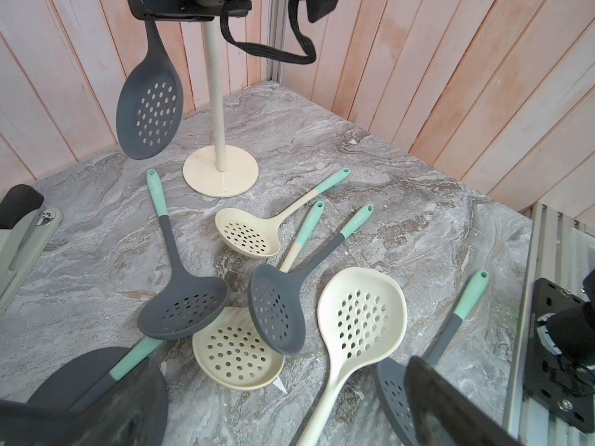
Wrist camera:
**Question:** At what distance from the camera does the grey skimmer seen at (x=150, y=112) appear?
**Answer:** Around 255 mm

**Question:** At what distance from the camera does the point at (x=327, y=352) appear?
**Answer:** Around 310 mm

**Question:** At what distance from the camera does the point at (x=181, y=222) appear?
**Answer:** Around 383 mm

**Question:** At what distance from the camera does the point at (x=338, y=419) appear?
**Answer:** Around 270 mm

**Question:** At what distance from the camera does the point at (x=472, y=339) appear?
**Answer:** Around 355 mm

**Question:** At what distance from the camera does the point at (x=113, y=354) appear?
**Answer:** Around 262 mm

